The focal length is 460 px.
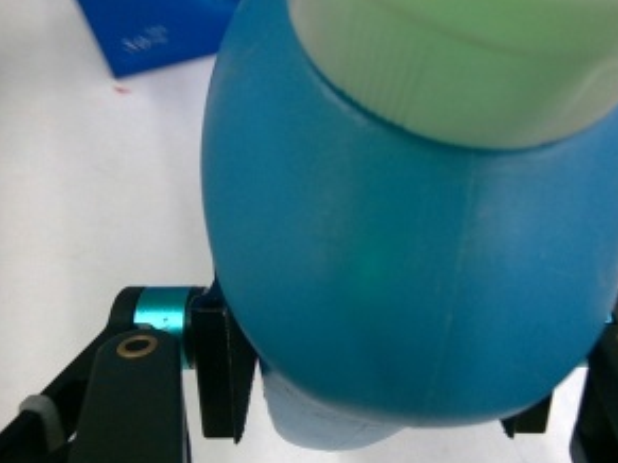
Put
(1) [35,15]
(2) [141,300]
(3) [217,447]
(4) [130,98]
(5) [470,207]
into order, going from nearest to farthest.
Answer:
(5) [470,207] < (2) [141,300] < (3) [217,447] < (4) [130,98] < (1) [35,15]

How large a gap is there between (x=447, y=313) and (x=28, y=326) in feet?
1.02

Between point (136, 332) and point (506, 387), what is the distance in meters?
0.05

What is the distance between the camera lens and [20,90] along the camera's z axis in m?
0.37

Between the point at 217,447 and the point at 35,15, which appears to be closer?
the point at 217,447

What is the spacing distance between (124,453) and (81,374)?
24 mm

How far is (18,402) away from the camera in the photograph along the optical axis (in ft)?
0.87

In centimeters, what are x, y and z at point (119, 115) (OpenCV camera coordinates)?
(-14.8, -9.1, 36.1)

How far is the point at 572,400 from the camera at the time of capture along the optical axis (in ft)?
0.89

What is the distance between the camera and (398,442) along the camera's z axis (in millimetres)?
258

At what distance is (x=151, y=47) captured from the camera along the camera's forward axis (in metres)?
0.36

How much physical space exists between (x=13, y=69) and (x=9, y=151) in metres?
0.09

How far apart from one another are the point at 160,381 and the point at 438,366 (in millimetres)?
31

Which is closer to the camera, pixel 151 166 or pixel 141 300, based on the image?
pixel 141 300

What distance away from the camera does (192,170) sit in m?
0.34

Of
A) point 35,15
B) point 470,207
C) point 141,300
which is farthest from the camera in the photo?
point 35,15

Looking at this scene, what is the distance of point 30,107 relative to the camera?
1.191 feet

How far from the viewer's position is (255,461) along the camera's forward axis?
25.3 centimetres

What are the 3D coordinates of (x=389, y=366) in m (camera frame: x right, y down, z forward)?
(0.008, 0.013, 0.046)

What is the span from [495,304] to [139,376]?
40 mm

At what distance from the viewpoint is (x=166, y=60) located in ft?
1.22

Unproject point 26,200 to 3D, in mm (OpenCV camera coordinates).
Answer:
(-200, -22, 326)

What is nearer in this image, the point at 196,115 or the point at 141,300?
the point at 141,300
